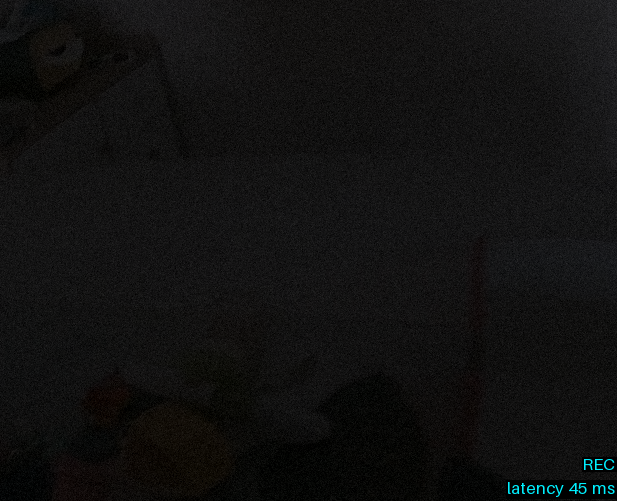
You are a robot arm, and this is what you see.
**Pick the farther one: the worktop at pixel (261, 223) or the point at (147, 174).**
point at (147, 174)

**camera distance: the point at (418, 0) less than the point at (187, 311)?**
nope

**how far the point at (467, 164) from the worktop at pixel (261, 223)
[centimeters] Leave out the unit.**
24.0

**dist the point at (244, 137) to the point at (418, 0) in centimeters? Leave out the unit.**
52.5

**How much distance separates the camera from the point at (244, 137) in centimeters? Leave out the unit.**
141.5

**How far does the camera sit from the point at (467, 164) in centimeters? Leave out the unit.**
65.1

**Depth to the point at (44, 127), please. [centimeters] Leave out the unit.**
96.9

